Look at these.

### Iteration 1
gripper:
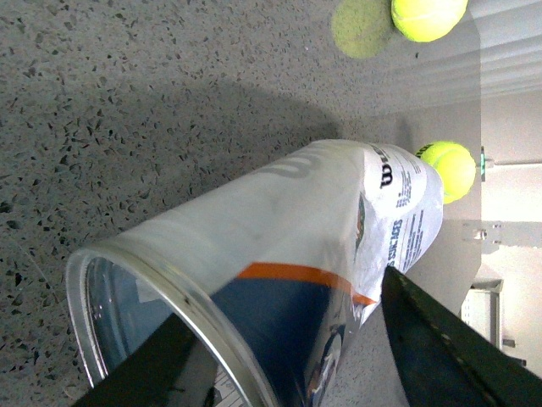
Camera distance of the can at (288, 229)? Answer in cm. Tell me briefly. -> Looks like 8.8 centimetres.
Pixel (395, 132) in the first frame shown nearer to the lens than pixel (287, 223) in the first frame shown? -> No
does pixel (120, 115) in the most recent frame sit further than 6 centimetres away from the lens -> Yes

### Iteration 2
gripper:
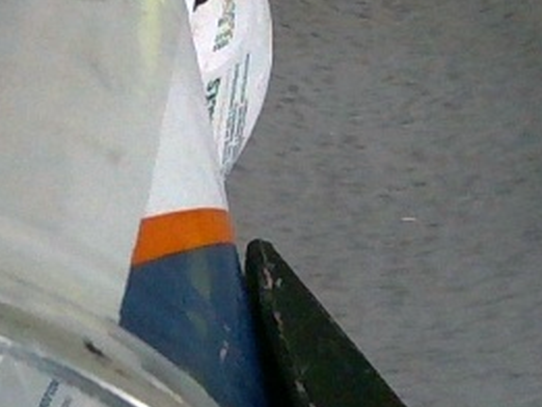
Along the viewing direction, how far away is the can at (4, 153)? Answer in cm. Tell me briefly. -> About 7.3 centimetres.
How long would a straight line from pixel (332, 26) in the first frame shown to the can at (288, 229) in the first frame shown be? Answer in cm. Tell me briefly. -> ~20.4 centimetres
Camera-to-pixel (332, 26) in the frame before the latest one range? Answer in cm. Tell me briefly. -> Maybe 23.7 centimetres.

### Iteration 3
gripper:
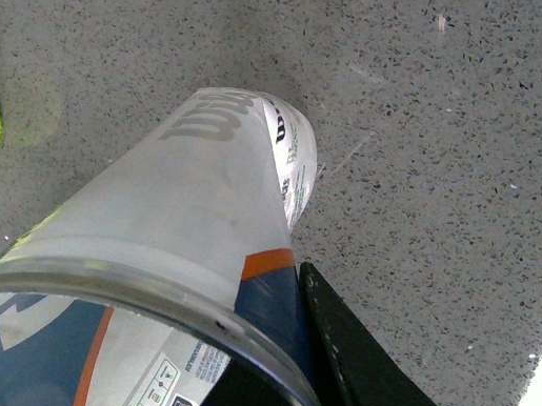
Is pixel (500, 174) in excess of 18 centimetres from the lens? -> Yes
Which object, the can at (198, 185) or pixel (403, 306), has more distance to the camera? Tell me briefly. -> Pixel (403, 306) is deeper.
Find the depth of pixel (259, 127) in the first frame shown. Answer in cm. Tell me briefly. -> It's 16.9 centimetres away.
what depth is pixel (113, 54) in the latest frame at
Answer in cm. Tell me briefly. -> Approximately 27.7 centimetres.
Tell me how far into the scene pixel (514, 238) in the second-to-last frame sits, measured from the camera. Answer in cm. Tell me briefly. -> That's 37.0 centimetres.
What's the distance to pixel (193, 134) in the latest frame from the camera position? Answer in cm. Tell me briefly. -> Pixel (193, 134) in the latest frame sits about 11.1 centimetres away.
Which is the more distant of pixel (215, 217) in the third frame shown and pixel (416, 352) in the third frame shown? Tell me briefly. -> That would be pixel (416, 352) in the third frame shown.
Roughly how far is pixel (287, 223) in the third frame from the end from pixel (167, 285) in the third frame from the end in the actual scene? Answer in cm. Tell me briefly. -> Somewhere around 3.6 centimetres.
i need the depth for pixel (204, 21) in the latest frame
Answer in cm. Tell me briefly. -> That's 24.9 centimetres.
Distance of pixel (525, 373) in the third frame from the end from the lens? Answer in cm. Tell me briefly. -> Looks like 6.2 centimetres.
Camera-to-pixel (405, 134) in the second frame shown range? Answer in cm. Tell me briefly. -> Depth: 35.9 centimetres.
